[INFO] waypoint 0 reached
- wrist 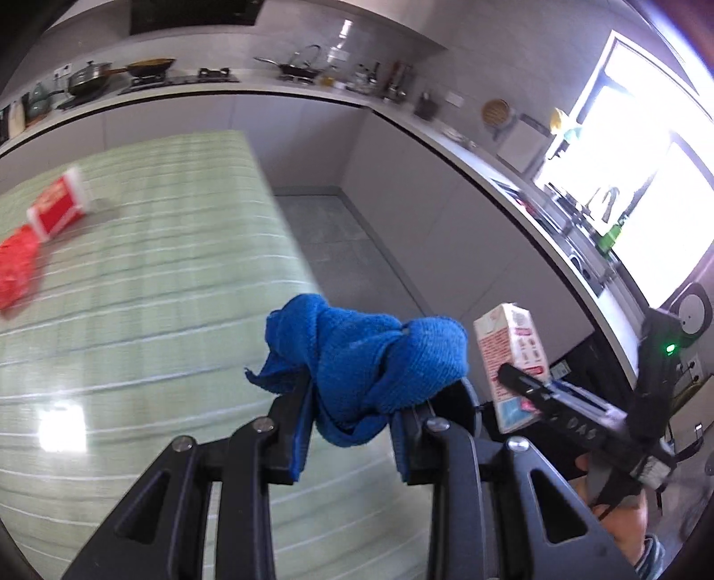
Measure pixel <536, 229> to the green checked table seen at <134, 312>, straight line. 114.7 centimeters
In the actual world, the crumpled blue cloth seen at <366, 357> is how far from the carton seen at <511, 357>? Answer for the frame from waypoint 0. 16.8 centimeters
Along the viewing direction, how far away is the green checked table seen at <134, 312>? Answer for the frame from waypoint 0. 17.2 centimeters
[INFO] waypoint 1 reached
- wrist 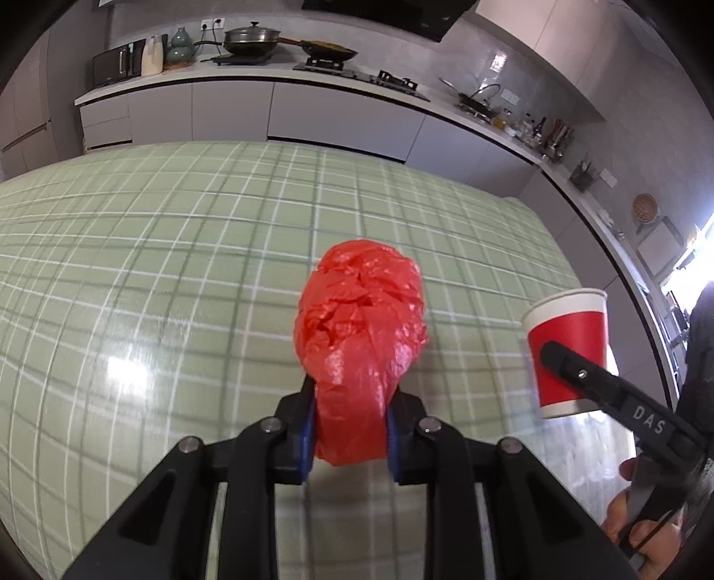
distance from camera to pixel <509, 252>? 29.4 centimeters
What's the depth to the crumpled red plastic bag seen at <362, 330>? 10.1 centimeters
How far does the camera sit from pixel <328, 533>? 10.5 centimeters
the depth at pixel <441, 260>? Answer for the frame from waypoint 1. 24.4 centimeters
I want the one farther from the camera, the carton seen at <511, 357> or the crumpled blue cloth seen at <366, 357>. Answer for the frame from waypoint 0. the carton
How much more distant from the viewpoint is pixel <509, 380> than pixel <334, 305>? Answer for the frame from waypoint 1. 8.0 centimeters
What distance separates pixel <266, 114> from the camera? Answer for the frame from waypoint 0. 123.9 centimeters
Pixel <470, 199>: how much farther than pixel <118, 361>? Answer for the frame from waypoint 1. 22.3 centimeters
